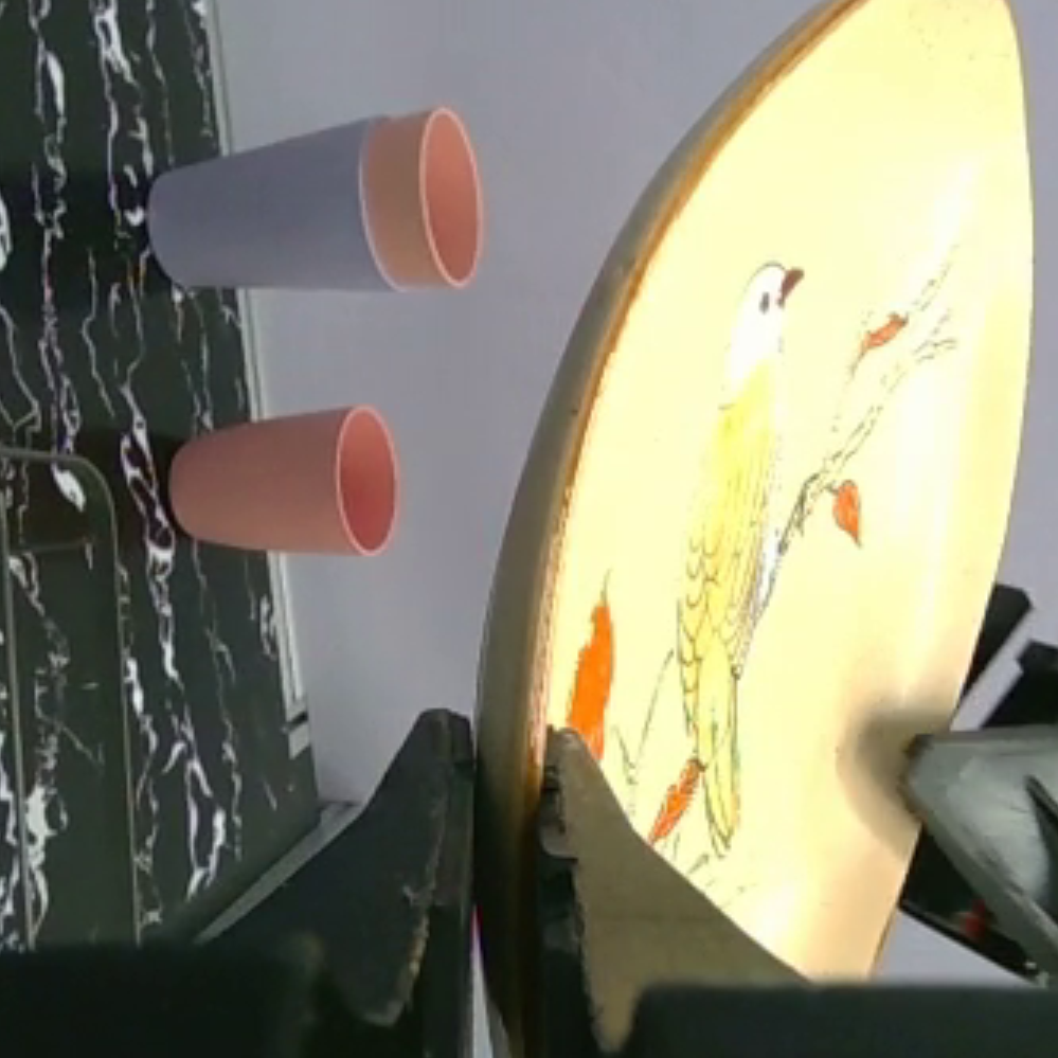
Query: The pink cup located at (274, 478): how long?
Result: 119 millimetres
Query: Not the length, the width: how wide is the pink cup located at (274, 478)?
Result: 69 millimetres
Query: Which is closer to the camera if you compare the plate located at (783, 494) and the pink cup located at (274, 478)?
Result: the plate
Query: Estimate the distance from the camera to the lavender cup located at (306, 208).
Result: 603 millimetres
